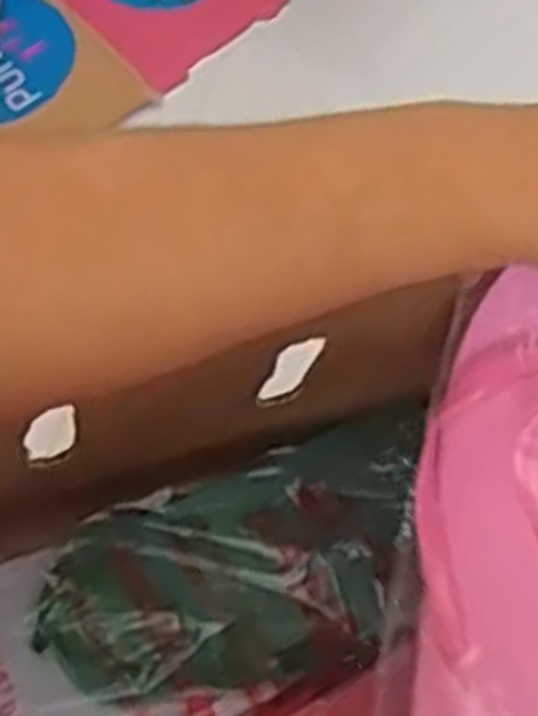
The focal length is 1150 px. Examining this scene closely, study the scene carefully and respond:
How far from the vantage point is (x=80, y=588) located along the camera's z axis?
0.476 m

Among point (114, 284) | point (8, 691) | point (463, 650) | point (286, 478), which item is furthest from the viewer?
point (286, 478)

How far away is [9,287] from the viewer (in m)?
0.300

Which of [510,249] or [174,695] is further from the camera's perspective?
[174,695]

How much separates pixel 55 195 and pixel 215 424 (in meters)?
0.220

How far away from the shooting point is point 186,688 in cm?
47.7

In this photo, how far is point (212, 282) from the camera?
0.310m

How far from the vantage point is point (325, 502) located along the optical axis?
516 mm

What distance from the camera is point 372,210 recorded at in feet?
1.005

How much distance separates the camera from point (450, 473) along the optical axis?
1.304 feet

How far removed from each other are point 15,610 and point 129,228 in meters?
0.225

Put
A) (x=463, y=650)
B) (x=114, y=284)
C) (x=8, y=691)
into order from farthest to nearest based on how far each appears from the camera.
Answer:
(x=8, y=691), (x=463, y=650), (x=114, y=284)

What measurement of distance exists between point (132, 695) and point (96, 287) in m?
0.219

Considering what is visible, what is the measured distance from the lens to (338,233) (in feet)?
1.012

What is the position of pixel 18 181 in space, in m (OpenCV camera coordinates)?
(-0.067, -0.048, 0.306)

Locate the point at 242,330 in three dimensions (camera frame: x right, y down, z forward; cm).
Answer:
(-0.7, -0.8, 32.5)

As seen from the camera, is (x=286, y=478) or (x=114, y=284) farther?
(x=286, y=478)

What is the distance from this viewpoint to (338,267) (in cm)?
31.5

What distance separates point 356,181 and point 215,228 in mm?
40

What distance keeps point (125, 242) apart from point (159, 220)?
1.1 cm

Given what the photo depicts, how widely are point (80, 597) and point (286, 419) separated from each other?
12.0 cm

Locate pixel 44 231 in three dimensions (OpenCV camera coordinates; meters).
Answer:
(-0.059, -0.034, 0.301)

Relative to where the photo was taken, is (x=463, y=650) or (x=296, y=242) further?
(x=463, y=650)
